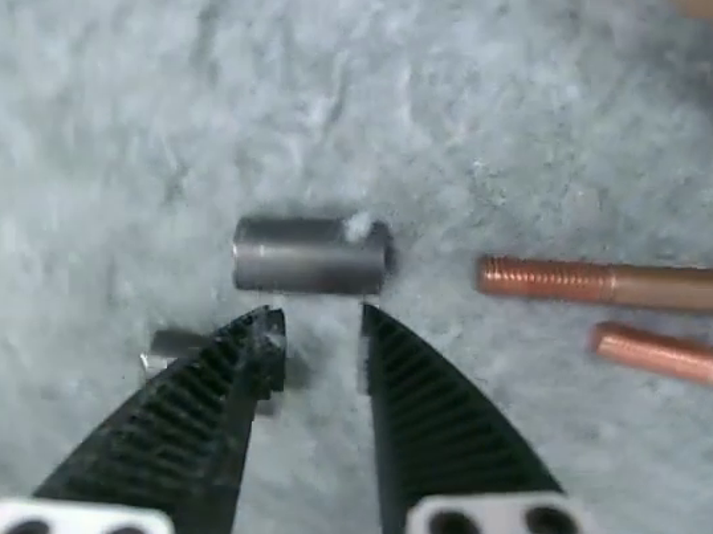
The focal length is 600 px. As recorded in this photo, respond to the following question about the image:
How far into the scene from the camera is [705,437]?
17.0cm

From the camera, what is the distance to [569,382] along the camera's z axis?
0.16 meters

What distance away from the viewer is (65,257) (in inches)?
5.74

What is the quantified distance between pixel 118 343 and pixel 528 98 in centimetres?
11.7

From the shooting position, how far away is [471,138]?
0.448 ft

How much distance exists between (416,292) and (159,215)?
66 millimetres

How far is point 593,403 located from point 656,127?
0.07 meters

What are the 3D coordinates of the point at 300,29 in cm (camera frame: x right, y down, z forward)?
(-1.2, -5.1, 12.7)

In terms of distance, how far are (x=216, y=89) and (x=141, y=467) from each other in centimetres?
8.1

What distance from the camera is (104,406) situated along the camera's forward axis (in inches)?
6.44

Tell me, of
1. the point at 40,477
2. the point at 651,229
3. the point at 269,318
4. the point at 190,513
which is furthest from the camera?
the point at 40,477

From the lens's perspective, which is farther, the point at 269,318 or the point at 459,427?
the point at 269,318

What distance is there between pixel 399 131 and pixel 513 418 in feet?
0.28

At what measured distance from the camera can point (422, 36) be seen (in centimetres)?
12.8

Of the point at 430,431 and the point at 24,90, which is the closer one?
the point at 430,431

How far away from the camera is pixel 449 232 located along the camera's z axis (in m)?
0.15

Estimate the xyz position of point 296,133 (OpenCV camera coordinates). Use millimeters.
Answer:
(-14, -30, 135)

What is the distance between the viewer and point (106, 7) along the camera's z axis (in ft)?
0.40

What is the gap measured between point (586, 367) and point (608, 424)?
0.02 m

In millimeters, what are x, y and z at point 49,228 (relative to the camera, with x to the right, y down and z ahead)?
(-74, -9, 143)

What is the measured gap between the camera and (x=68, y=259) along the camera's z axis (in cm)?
14.6

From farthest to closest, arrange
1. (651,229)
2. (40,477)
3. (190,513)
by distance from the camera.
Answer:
(40,477), (651,229), (190,513)
